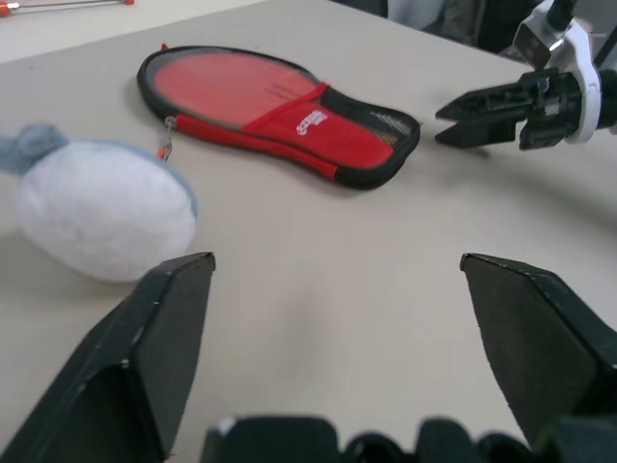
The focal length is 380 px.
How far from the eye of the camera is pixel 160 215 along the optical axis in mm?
169

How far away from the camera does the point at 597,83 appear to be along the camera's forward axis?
0.28 metres

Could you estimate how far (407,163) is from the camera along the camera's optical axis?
340mm

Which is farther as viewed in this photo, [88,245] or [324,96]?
[324,96]

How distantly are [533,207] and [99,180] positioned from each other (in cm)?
31.6

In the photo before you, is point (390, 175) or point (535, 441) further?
point (390, 175)

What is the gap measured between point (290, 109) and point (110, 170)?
8.12 inches

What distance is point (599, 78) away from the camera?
284 millimetres

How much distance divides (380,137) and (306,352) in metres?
0.21

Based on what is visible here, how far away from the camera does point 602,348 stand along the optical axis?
0.195ft

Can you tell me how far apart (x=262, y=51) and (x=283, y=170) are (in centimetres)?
25.1

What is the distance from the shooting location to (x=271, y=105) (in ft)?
1.12

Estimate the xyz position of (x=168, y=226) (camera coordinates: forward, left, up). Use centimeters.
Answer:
(17.3, 6.4, 0.3)

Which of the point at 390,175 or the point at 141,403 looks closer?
the point at 141,403

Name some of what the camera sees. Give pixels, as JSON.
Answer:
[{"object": "paddle", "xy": [227, 84]}]

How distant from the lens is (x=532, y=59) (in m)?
0.33

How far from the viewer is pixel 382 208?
284 millimetres

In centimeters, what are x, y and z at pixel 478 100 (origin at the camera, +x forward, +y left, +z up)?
(31.7, -14.2, 11.1)
